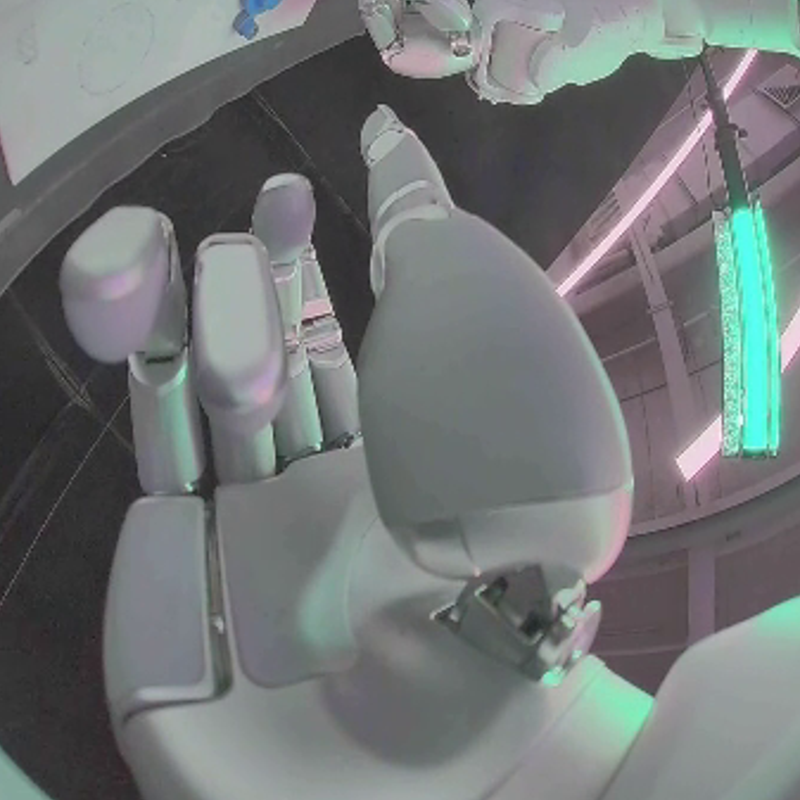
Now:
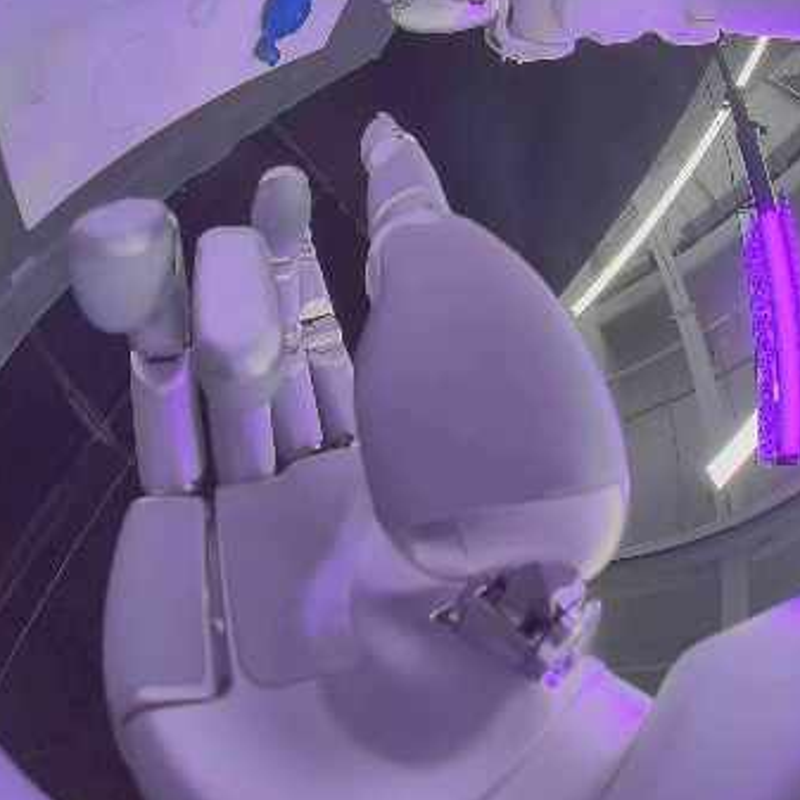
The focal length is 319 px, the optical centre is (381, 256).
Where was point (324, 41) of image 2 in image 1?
[304, 17]
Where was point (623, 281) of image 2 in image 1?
[600, 273]
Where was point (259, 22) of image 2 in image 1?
out of view
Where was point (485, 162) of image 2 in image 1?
[465, 145]
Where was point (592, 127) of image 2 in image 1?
[573, 118]
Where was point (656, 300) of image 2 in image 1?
[632, 294]
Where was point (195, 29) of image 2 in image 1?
[177, 2]
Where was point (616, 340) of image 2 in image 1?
[591, 330]
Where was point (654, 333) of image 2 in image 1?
[629, 326]
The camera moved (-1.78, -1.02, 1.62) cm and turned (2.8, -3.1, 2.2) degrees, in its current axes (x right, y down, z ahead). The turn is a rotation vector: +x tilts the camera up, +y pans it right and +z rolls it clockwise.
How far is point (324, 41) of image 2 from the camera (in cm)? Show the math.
Same point in image 1: (304, 17)
Lens distortion: too large to triangulate
Estimated depth ~ 40.8 cm
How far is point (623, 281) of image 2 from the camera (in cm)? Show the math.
Same point in image 1: (600, 273)
Lens distortion: too large to triangulate
Estimated depth ~ 211.5 cm
